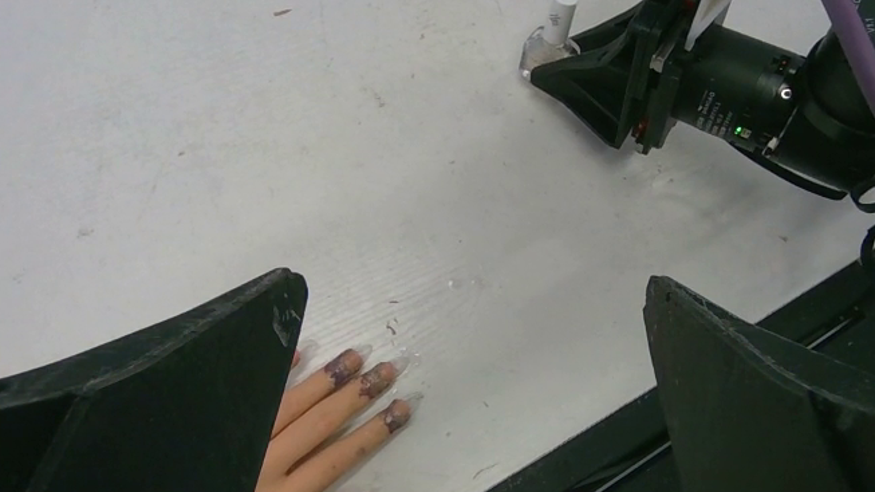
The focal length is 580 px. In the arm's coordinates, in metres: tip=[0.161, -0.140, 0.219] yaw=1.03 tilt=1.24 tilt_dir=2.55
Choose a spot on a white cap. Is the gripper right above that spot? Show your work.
White cap: pixel (555, 31)
Spot straight below the gripper: (429, 366)
Error right in the image ~ 0.066 m
Error up in the image ~ 0.203 m
Image right, in the arm's axes = (cos(yaw), sin(yaw)) = (cos(1.03), sin(1.03)) = (0.515, 0.857)
Image up, in the arm's axes = (-sin(yaw), cos(yaw)) = (-0.857, 0.515)
Move = error right * image right + error up * image up = 0.066 * (0.515, 0.857) + 0.203 * (-0.857, 0.515) = (-0.140, 0.161) m
New position = tip + move = (0.161, -0.140) + (-0.140, 0.161) = (0.021, 0.021) m
Distance to move = sqrt((-0.140)**2 + 0.161**2) = 0.213 m
Lined up (within 0.02 m)? 0.213 >= 0.02, so no
